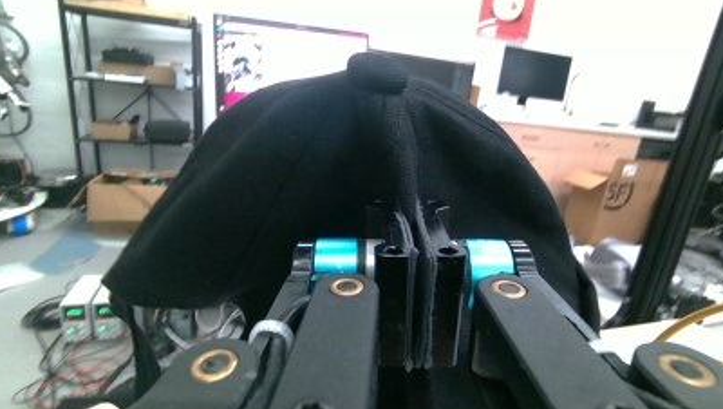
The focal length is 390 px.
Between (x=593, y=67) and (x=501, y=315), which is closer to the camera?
(x=501, y=315)

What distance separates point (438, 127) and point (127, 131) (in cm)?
277.1

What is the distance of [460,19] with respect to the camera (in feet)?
9.276

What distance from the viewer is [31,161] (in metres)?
2.413

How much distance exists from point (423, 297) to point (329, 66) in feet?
5.181

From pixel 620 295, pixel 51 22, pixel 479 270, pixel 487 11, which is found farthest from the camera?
pixel 487 11

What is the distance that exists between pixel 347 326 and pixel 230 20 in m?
1.550

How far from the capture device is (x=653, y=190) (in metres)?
2.715

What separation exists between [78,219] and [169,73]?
3.374 ft

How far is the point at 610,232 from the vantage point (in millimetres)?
2709

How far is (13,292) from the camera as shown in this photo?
1.561 m

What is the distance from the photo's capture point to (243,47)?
1423mm

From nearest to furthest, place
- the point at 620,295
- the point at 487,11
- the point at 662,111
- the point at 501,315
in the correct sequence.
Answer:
1. the point at 501,315
2. the point at 620,295
3. the point at 487,11
4. the point at 662,111

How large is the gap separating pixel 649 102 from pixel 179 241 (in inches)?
167.39

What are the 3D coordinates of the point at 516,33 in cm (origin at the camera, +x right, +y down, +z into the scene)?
(118.5, -131.0, 298.4)

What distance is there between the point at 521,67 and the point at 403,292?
333.4cm

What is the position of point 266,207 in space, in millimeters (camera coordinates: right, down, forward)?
(-28, 1, 114)

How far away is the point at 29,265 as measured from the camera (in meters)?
1.766

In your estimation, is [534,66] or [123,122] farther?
[534,66]

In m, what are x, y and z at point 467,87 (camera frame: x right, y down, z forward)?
(0.499, -0.550, 1.843)

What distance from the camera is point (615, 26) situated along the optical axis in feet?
10.294

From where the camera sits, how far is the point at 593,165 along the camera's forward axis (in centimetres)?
301.4
